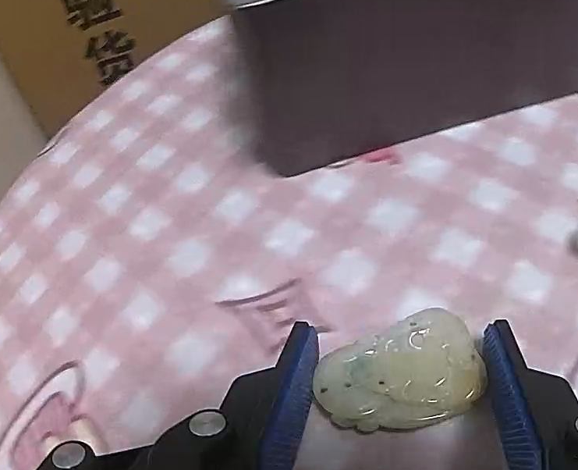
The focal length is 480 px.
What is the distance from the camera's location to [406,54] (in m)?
0.140

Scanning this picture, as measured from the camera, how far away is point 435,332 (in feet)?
0.395

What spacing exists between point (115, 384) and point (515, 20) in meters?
0.175

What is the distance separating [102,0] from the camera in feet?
2.284

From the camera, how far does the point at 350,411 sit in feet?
0.380

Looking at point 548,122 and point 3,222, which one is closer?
point 548,122

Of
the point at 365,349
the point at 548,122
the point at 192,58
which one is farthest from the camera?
the point at 192,58

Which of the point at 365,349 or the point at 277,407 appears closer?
the point at 277,407

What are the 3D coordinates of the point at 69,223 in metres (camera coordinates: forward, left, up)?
(0.183, 0.091, 0.004)

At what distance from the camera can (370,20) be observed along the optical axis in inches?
5.04

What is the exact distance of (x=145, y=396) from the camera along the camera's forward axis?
13.6 cm

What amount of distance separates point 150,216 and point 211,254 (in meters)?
0.033

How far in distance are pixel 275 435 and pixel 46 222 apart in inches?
5.89

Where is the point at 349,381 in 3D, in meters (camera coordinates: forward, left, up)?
(0.118, -0.014, -0.037)

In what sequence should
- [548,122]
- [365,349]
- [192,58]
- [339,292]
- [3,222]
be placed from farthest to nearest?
1. [192,58]
2. [3,222]
3. [548,122]
4. [339,292]
5. [365,349]

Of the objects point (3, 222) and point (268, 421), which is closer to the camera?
point (268, 421)

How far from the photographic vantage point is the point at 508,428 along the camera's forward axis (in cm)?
8.6

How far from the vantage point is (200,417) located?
0.085 meters

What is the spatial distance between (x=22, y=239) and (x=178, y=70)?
0.360 ft

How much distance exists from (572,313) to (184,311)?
0.388 feet

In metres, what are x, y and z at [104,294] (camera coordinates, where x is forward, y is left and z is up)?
(0.160, 0.065, -0.021)

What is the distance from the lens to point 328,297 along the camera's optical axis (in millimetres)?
143
